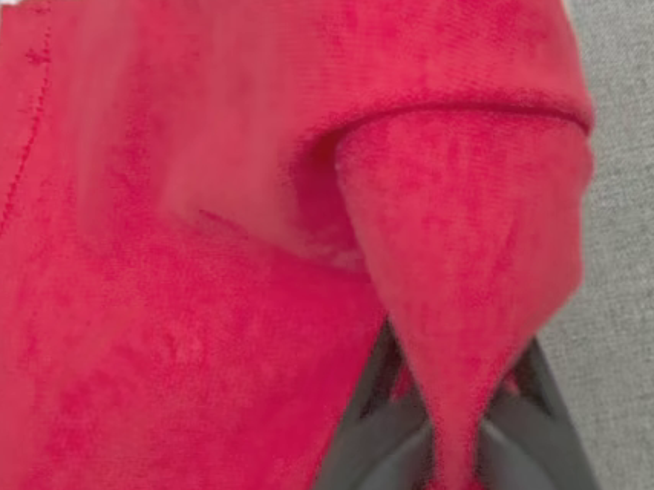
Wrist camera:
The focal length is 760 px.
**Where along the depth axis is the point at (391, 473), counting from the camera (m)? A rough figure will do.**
0.07 m

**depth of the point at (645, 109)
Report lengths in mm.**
182 mm

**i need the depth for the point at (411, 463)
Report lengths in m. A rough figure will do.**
0.07 m

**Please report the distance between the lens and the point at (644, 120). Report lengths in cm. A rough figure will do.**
18 cm

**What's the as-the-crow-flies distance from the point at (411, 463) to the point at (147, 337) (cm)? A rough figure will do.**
7 cm

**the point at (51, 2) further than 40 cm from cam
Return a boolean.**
false

